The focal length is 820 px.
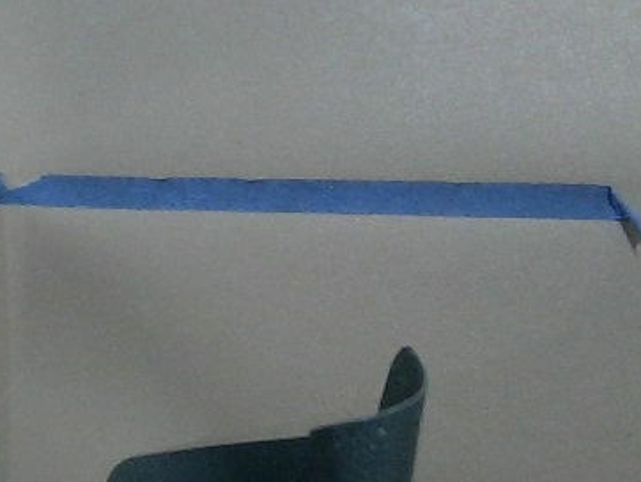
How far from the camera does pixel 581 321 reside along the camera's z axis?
0.230 m

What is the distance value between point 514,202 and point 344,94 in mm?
58

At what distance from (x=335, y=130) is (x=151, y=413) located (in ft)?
0.326

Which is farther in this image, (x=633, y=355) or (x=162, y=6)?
(x=162, y=6)

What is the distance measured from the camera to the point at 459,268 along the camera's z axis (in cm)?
23.4

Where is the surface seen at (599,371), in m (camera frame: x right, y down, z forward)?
(0.077, 0.036, 0.228)

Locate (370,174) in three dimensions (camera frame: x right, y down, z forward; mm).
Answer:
(14, -19, 239)

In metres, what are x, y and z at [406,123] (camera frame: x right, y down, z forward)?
(0.025, -0.034, 0.239)

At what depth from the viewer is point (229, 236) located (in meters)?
0.241

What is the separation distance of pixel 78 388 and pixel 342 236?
9.1cm

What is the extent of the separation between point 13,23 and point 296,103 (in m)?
0.092

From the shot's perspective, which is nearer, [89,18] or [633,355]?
[633,355]

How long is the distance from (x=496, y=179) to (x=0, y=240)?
0.148 meters

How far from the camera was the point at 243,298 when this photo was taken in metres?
0.239

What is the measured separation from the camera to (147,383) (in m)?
0.239

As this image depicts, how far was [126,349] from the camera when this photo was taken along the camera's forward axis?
9.45 inches

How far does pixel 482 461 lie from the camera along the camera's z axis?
0.228 m

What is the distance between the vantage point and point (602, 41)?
0.237 meters

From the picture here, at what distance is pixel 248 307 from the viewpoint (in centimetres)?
23.8

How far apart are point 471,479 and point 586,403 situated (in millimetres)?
38
